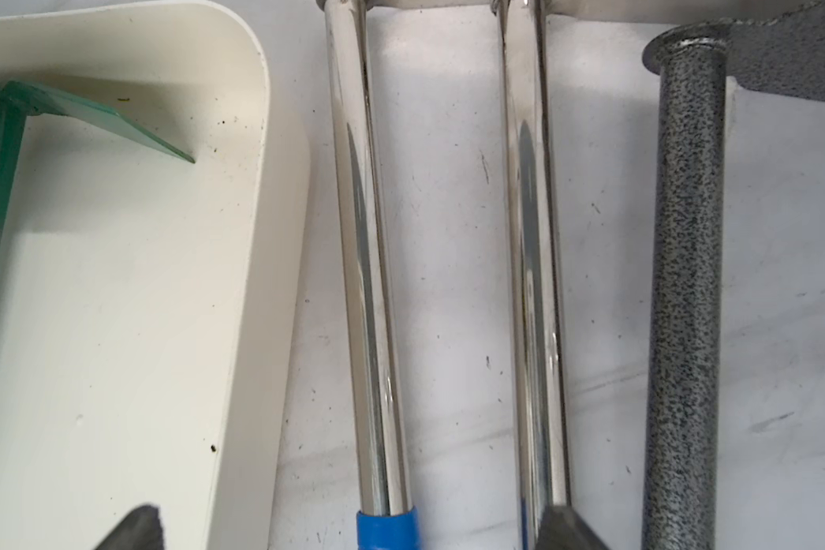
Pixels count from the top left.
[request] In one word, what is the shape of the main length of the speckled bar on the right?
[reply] Cylindrical
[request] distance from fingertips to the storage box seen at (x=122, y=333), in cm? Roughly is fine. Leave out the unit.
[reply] 23
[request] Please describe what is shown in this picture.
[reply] A pale plastic tray holding a green object lies beside two shiny metal rods and a speckled grey bar on a light, marked surface.
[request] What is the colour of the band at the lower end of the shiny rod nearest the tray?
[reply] Bright blue
